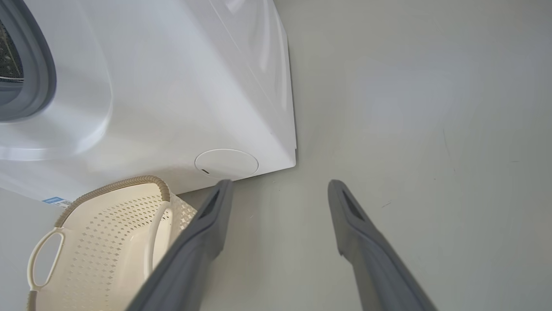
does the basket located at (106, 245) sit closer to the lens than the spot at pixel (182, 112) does no
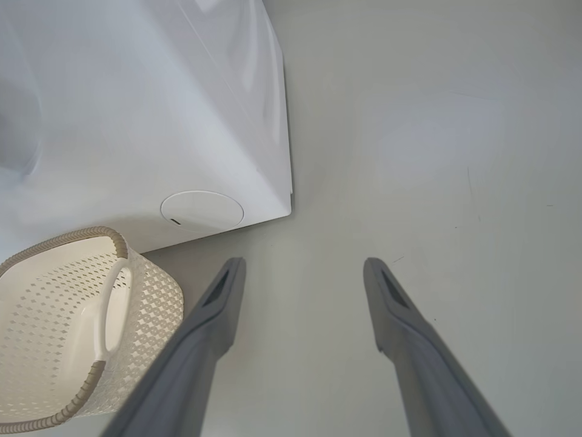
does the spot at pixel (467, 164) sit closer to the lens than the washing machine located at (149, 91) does no
